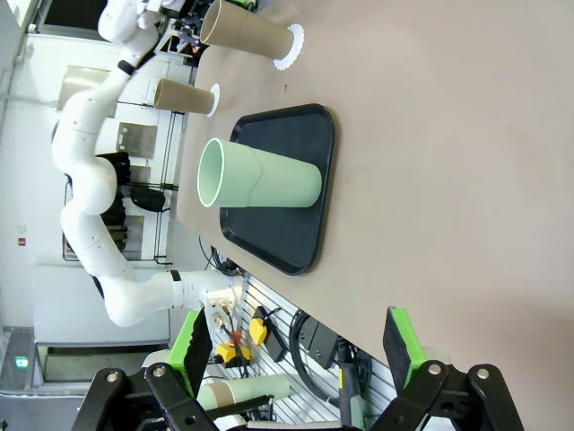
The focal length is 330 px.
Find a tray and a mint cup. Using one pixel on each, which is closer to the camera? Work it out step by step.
Tray: at (280, 235), depth ≈ 54.8 cm
Mint cup: at (239, 175), depth ≈ 37.7 cm
Depths: 37.7 < 54.8
Answer: mint cup
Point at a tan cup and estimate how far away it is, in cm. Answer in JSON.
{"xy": [231, 27], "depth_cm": 46.5}
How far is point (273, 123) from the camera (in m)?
0.58
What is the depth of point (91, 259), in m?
0.72
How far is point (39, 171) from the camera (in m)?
3.20
